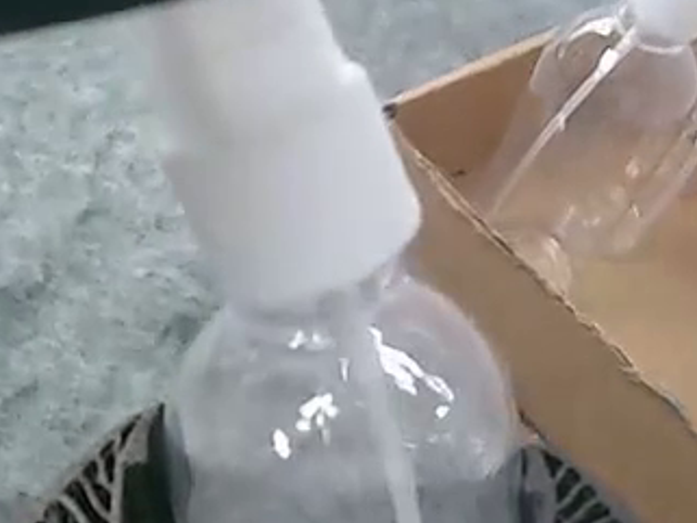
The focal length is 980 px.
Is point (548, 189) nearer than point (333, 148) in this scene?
No

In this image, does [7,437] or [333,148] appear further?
[7,437]

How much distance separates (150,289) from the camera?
0.915 ft

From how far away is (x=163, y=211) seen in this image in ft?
0.972

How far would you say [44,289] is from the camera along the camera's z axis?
0.270 meters

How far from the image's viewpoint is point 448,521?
0.116 meters

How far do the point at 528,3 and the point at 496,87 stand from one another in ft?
0.443

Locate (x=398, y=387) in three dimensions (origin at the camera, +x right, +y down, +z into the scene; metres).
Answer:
(0.006, 0.014, 0.110)

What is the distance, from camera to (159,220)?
294 mm

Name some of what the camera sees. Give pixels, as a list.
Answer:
- clear bottle (335, 383)

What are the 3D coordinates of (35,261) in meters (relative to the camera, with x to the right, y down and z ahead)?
(-0.088, 0.000, 0.275)

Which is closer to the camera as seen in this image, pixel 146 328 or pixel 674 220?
pixel 146 328

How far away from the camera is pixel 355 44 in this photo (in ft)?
1.313

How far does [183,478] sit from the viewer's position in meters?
0.119

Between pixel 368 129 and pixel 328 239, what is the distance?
0.040 ft

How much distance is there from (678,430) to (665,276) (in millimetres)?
117

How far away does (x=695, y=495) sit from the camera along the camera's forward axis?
10.04 inches

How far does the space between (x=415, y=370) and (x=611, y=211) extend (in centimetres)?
23.5
